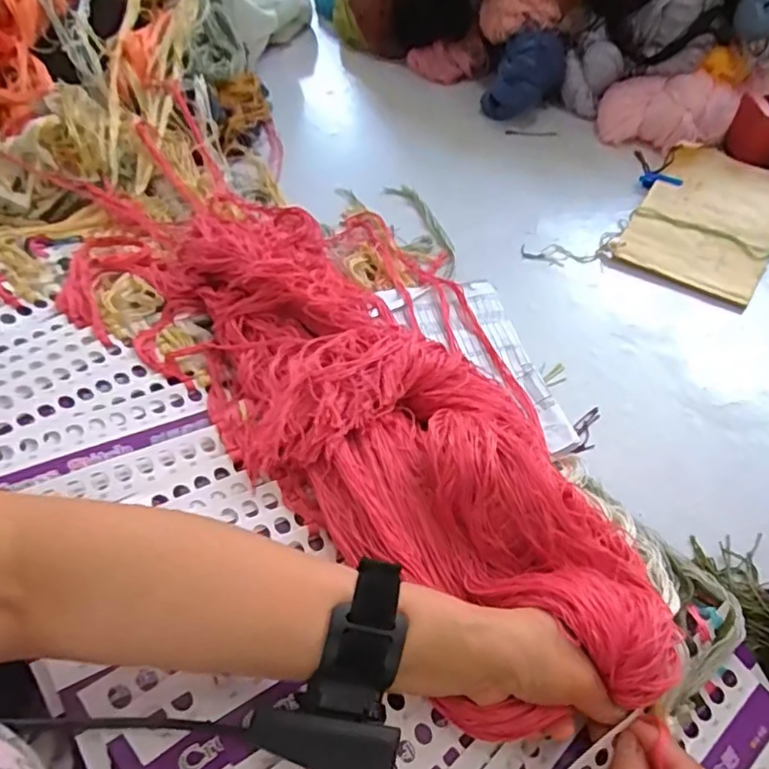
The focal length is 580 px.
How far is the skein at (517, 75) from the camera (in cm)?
70.6
